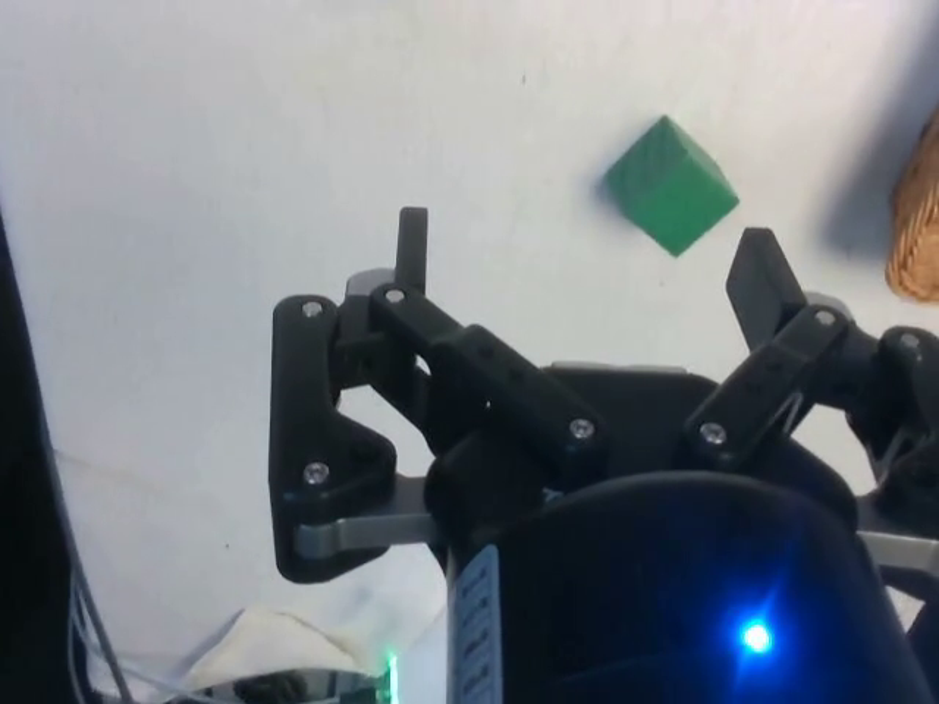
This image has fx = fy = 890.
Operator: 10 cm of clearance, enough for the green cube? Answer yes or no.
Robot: yes
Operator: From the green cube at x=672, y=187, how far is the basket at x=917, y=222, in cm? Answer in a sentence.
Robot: distance from the green cube to the basket is roughly 14.7 cm
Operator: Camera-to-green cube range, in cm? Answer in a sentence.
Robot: The z-distance from the camera to the green cube is 50.4 cm.
